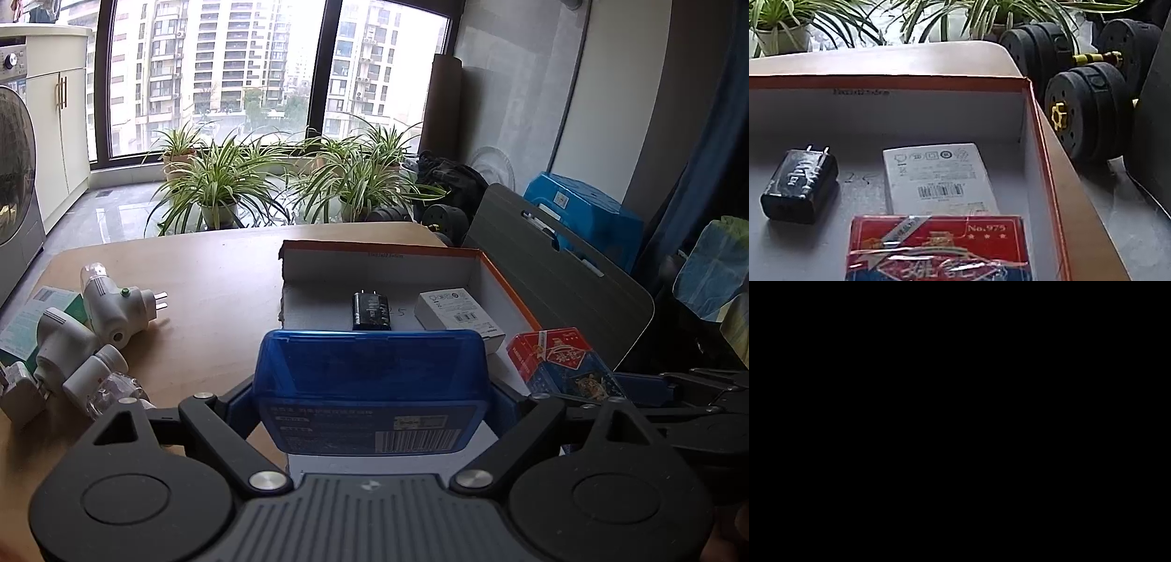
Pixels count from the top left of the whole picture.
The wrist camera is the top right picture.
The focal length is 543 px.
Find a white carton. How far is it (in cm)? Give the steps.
Location: (936, 175)
Edges: (886, 183), (989, 178)
Size in the image = sqrt((989 - 886)^2 + (183 - 178)^2) = 103 px
True size: about 5.9 cm
Depth = focal length * true size / size in the image = 543 * 5.9 / 103 = 31.1 cm
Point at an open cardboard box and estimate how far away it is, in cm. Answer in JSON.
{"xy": [873, 93], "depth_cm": 36.7}
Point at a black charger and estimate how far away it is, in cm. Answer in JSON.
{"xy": [801, 184], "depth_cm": 31.3}
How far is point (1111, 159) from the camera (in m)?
1.010
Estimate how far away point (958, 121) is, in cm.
37.3
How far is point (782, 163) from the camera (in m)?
0.330
